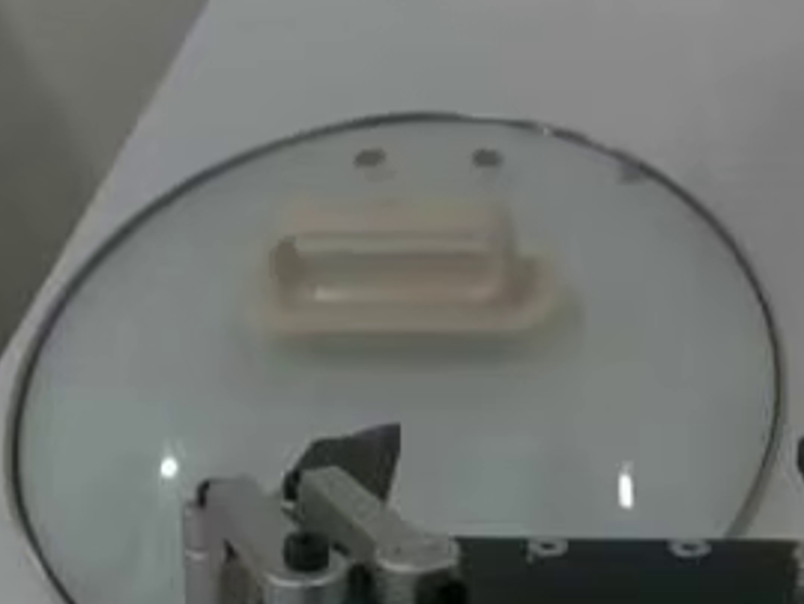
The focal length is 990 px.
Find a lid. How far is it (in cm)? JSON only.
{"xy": [446, 276], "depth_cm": 34.6}
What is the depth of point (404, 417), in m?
0.345
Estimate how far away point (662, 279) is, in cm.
39.5
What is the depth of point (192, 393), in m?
0.351
